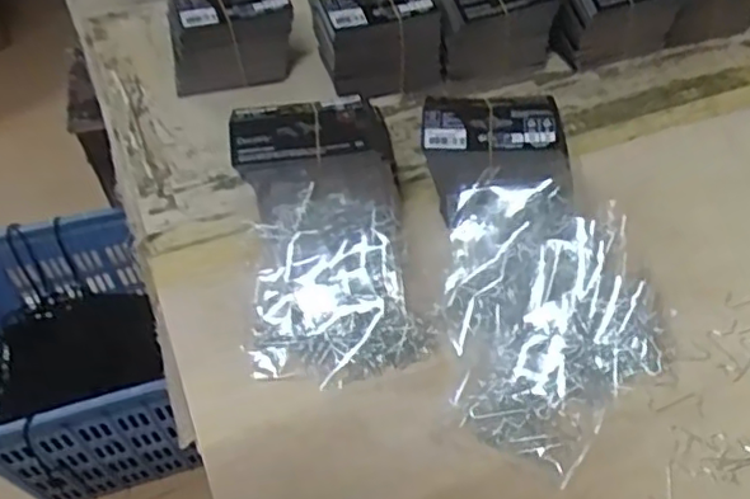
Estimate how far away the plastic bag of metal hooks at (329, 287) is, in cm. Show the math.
Endpoints: (340, 193), (340, 385)
Physical span ≈ 13.2 cm
Apparent span = 385 - 193 = 192 px
Focal length ≈ 730 px
Depth = focal length · physical span / apparent span = 730 · 13.2 / 192 = 50.2 cm
